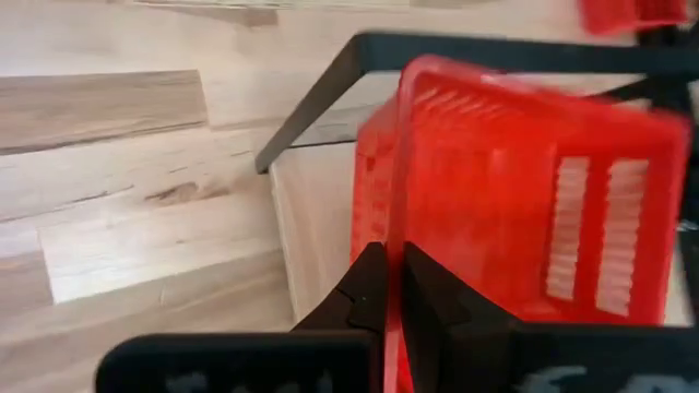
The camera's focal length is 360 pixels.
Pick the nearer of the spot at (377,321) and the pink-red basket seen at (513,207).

the spot at (377,321)

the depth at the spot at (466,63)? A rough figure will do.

roughly 108 millimeters

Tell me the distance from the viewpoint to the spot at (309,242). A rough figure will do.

roughly 225 millimeters

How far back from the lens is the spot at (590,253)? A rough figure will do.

roughly 173 millimeters

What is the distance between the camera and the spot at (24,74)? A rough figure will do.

roughly 204 millimeters

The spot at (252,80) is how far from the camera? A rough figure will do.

roughly 259 millimeters

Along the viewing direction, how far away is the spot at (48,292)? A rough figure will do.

roughly 203 millimeters

